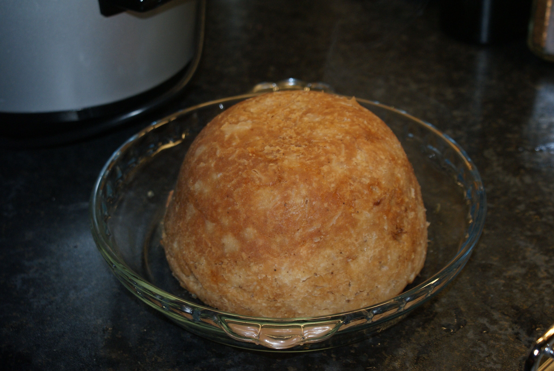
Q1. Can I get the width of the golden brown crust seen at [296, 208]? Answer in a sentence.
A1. That'd be about 6.0 in.

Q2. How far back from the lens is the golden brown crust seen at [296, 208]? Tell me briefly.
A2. 16.4 in.

